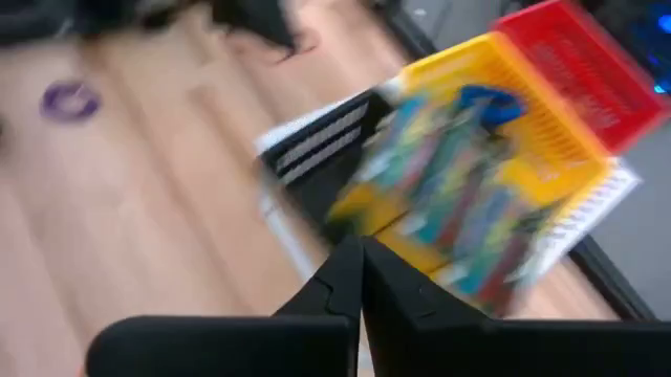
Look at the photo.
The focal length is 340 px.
viewer distance to pixel (579,113)	35cm
farther object (pixel (282,220) | pixel (364,305))	pixel (282,220)
3D dist pixel (579,113) to pixel (648,316)	30cm
lens-to-pixel (648,316) distance	43cm
distance pixel (282,220) to pixel (163,185)	14cm
farther of pixel (159,58) and pixel (163,185)	pixel (159,58)
